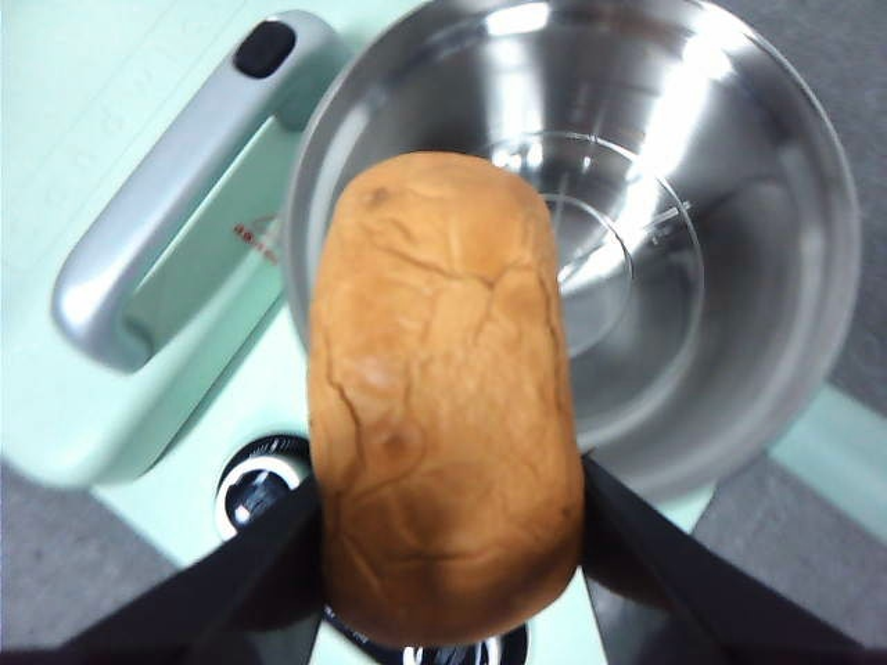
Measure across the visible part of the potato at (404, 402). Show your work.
Real size: about 4.4 cm
Edges: (309, 412), (570, 386)
Size in pixels = sqrt((570 - 309)^2 + (412 - 386)^2) = 262 px
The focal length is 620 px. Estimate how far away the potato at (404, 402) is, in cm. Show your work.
Distance from the camera = focal length * real size / size in pixels = 620 * 4.4 / 262 = 10.4 cm
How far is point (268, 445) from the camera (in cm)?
23.6
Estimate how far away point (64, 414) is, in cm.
22.7
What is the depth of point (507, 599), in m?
0.094
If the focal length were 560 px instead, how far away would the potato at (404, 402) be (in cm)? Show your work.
Distance from the camera = focal length * real size / size in pixels = 560 * 4.4 / 262 = 9.4 cm
